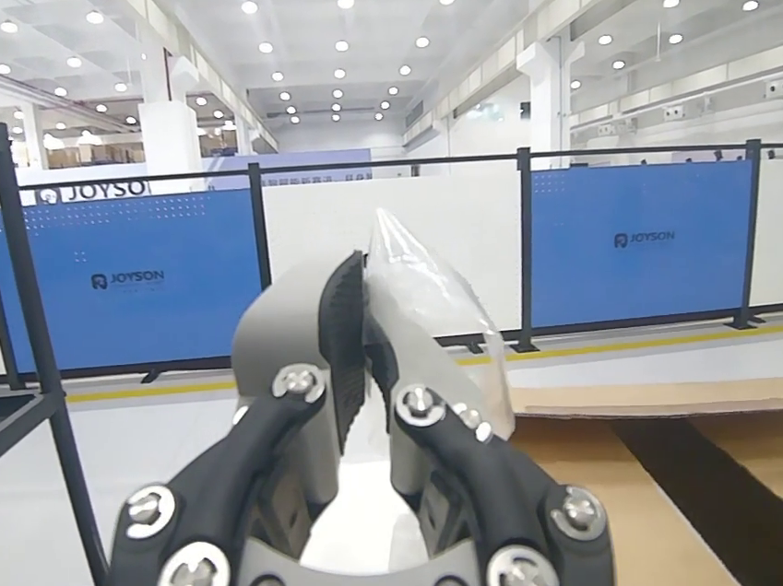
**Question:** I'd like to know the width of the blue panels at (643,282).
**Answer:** About 912 mm across.

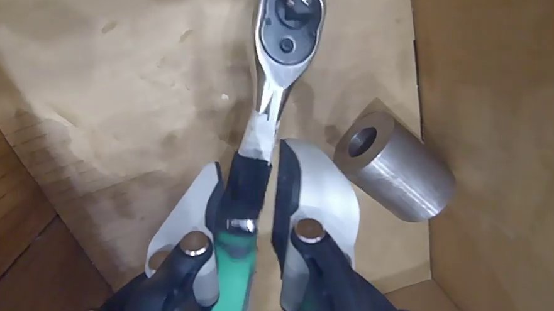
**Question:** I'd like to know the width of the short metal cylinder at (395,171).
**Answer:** About 41 mm across.

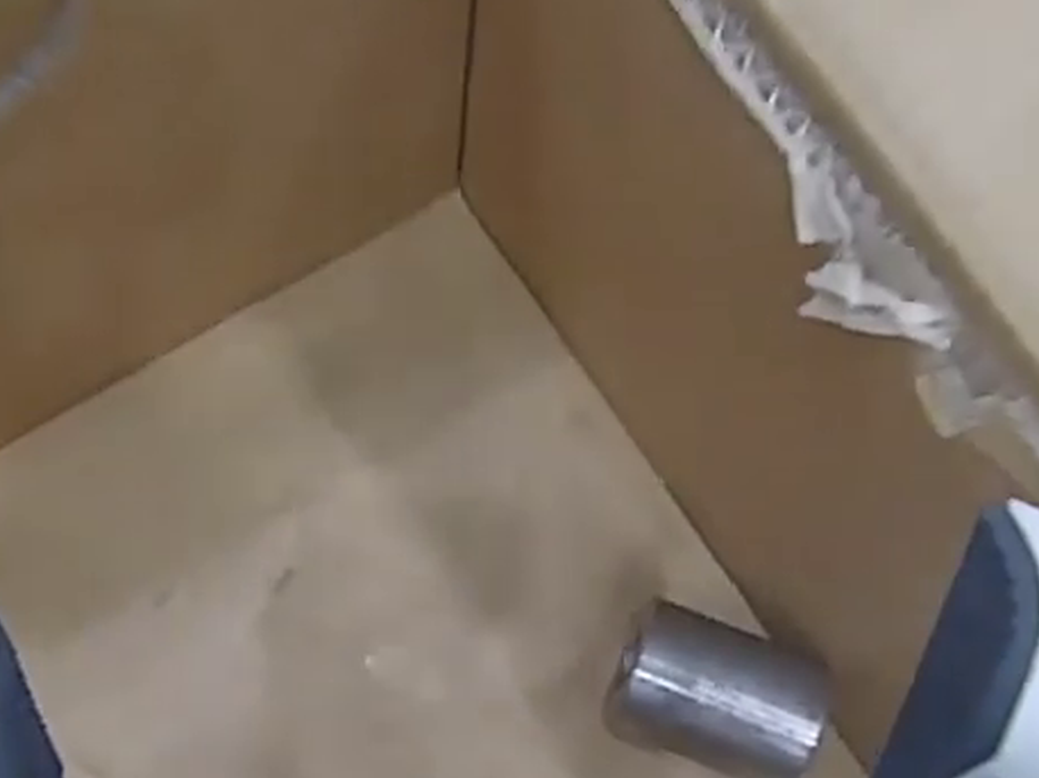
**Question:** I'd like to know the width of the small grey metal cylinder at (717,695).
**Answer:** About 37 mm across.

